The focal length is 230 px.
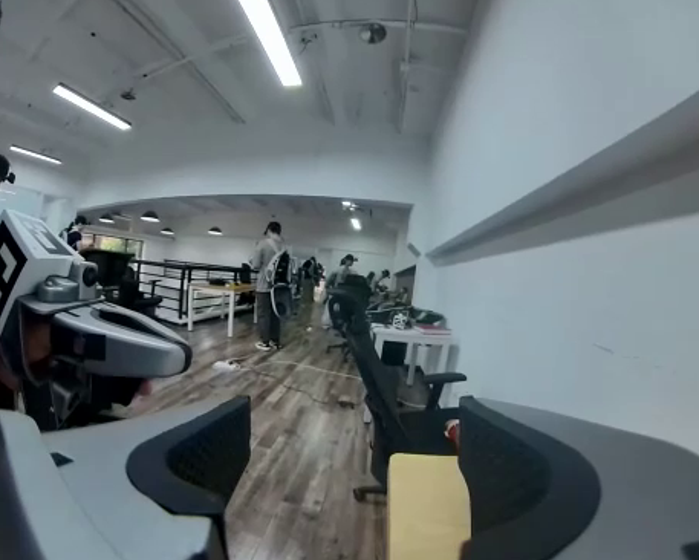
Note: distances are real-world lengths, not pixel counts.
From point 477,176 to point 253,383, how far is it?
7.885 feet

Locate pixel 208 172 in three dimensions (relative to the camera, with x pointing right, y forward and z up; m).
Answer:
(-2.123, 3.048, 1.634)

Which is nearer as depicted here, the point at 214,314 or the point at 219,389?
the point at 219,389

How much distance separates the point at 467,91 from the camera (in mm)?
1316

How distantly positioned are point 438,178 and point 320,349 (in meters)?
2.614

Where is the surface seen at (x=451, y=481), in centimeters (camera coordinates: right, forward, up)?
(19.5, 33.6, -38.5)

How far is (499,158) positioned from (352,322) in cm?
102.5

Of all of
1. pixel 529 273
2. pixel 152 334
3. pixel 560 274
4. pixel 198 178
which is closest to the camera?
pixel 152 334

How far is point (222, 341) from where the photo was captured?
2.890 meters

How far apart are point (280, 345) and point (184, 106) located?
3.837m

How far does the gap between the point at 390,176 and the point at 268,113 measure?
1970mm

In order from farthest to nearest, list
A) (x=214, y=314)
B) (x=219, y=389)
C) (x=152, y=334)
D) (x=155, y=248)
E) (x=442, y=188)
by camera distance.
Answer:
(x=155, y=248)
(x=214, y=314)
(x=442, y=188)
(x=219, y=389)
(x=152, y=334)

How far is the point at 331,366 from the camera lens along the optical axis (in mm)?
2627

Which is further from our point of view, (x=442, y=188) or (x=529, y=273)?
(x=442, y=188)

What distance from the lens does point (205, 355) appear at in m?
2.382

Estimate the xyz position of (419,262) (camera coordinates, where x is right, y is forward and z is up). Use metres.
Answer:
(0.873, 2.809, 0.220)

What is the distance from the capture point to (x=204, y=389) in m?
1.702

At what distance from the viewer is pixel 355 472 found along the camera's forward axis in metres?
1.091

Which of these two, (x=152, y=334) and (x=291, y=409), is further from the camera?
(x=291, y=409)

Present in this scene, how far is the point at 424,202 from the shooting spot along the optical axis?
272.8 cm

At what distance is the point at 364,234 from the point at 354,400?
12.302 feet

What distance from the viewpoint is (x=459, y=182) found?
152.5 centimetres

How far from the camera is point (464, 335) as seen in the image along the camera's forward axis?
5.031ft
